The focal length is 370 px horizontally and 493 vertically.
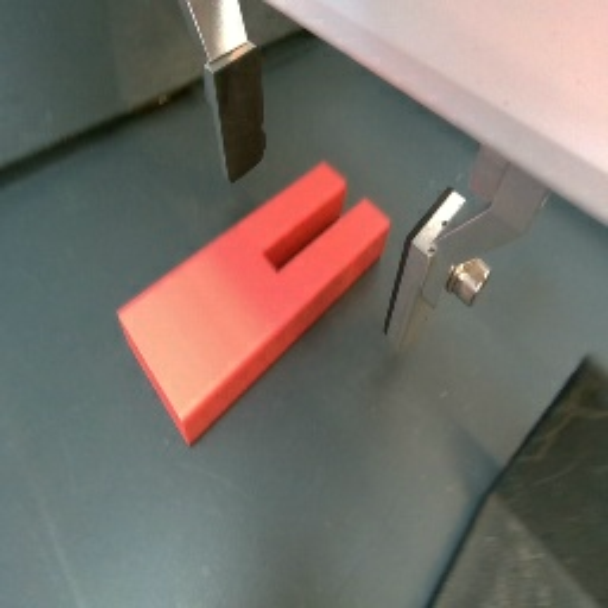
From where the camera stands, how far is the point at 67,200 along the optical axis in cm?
16.8

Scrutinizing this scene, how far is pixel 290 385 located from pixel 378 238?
2.31 inches

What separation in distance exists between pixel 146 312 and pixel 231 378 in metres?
0.034

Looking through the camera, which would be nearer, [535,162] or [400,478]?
[535,162]

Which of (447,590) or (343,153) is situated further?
(343,153)

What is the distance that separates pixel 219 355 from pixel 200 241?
0.057 meters

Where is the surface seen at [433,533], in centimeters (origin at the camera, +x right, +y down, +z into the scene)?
(4.2, 5.2, 11.2)

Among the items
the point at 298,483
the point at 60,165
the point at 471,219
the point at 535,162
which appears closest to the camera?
the point at 535,162

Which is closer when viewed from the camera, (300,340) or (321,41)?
(300,340)

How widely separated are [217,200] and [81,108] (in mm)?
76

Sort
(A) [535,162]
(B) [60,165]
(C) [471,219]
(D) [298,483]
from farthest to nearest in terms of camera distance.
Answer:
(B) [60,165] → (D) [298,483] → (C) [471,219] → (A) [535,162]

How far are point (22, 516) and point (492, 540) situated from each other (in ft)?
0.446

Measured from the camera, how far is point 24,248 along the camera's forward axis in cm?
15.3

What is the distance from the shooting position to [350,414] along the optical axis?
129mm

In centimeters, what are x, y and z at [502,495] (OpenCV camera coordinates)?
(6.2, 4.3, 11.1)

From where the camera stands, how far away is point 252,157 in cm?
16.9

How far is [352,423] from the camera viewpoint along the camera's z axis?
127 mm

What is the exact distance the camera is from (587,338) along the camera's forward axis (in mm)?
152

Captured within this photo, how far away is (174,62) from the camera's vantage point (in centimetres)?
20.2

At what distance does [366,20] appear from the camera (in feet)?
0.245

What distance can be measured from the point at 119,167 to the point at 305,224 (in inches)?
3.85

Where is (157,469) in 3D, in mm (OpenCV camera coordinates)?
(-43, 39, 115)

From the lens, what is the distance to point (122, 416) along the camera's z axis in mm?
122
